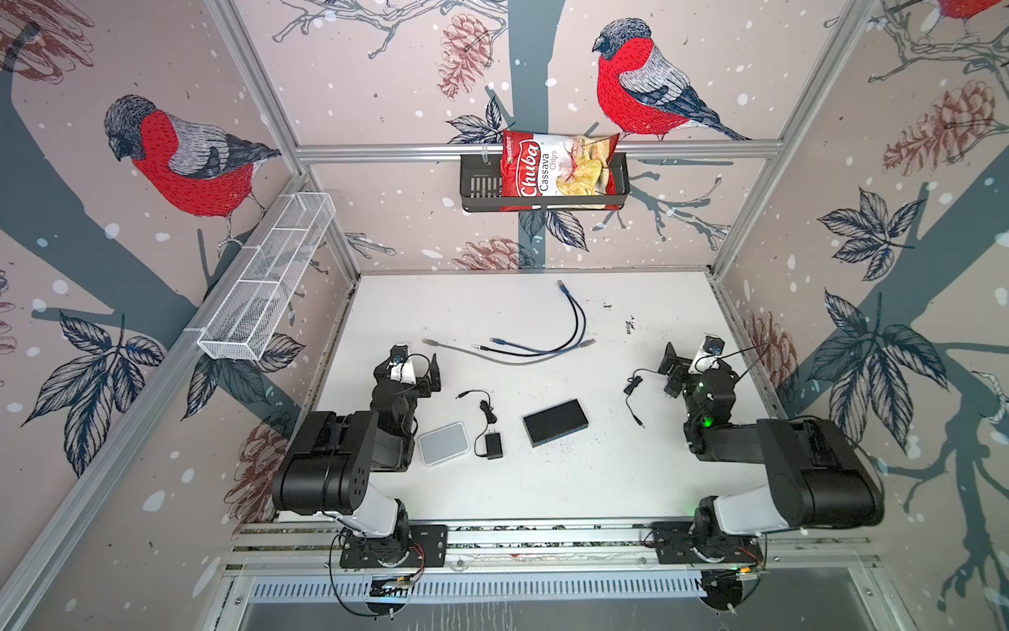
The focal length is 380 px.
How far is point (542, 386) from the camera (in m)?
0.977
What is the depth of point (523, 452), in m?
0.867
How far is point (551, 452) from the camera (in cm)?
86.8
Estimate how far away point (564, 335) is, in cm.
107.9
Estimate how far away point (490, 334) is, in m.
1.083
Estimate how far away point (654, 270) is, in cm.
128.7
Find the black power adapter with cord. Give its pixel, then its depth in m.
(493, 439), 0.866 m
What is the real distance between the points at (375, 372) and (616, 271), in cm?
83.5
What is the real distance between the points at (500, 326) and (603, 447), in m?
0.429
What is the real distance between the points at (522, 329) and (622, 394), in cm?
32.2
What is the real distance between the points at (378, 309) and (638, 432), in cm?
79.8
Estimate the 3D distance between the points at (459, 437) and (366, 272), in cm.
69.3
